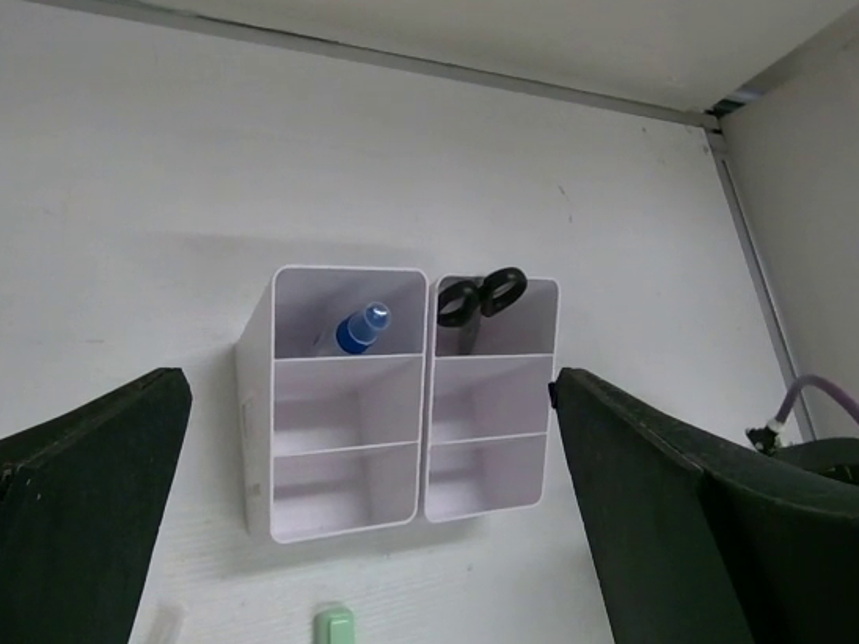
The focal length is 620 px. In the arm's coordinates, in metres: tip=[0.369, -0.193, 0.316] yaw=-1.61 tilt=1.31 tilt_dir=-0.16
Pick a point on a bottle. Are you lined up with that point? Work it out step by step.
Bottle: pixel (357, 332)
Where the gripper would land if lowered straight down: (204, 502)
Offset right in the picture ≈ 0.062 m
Offset up in the picture ≈ 0.087 m
Picture right, in the arm's axes = (cos(yaw), sin(yaw)) = (cos(-1.61), sin(-1.61)) = (-0.039, -0.999)
Picture up, in the arm's axes = (-sin(yaw), cos(yaw)) = (0.999, -0.039)
Move = offset right × picture right + offset up × picture up = 0.062 × (-0.039, -0.999) + 0.087 × (0.999, -0.039) = (0.084, -0.065) m
Target = tip + move = (0.369, -0.193) + (0.084, -0.065) = (0.453, -0.258) m
Length of the move = √(0.084² + (-0.065)²) = 0.106 m
Lined up (within 0.02 m)? 0.106 ≥ 0.02, so no
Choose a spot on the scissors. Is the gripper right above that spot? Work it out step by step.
Scissors: pixel (470, 300)
Where the gripper would land if lowered straight down: (204, 502)
Offset right in the picture ≈ 0.135 m
Offset up in the picture ≈ 0.116 m
Picture right, in the arm's axes = (cos(yaw), sin(yaw)) = (cos(-1.61), sin(-1.61)) = (-0.039, -0.999)
Picture up, in the arm's axes = (-sin(yaw), cos(yaw)) = (0.999, -0.039)
Move = offset right × picture right + offset up × picture up = 0.135 × (-0.039, -0.999) + 0.116 × (0.999, -0.039) = (0.111, -0.139) m
Target = tip + move = (0.369, -0.193) + (0.111, -0.139) = (0.480, -0.332) m
Length of the move = √(0.111² + (-0.139)²) = 0.178 m
Lined up (within 0.02 m)? 0.178 ≥ 0.02, so no
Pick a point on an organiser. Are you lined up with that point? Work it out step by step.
Organiser: pixel (330, 423)
Where the gripper would land if lowered straight down: (204, 502)
Offset right in the picture ≈ 0.082 m
Offset up in the picture ≈ 0.057 m
Picture right, in the arm's axes = (cos(yaw), sin(yaw)) = (cos(-1.61), sin(-1.61)) = (-0.039, -0.999)
Picture up, in the arm's axes = (-sin(yaw), cos(yaw)) = (0.999, -0.039)
Move = offset right × picture right + offset up × picture up = 0.082 × (-0.039, -0.999) + 0.057 × (0.999, -0.039) = (0.054, -0.084) m
Target = tip + move = (0.369, -0.193) + (0.054, -0.084) = (0.423, -0.277) m
Length of the move = √(0.054² + (-0.084)²) = 0.100 m
Lined up (within 0.02 m)? 0.100 ≥ 0.02, so no
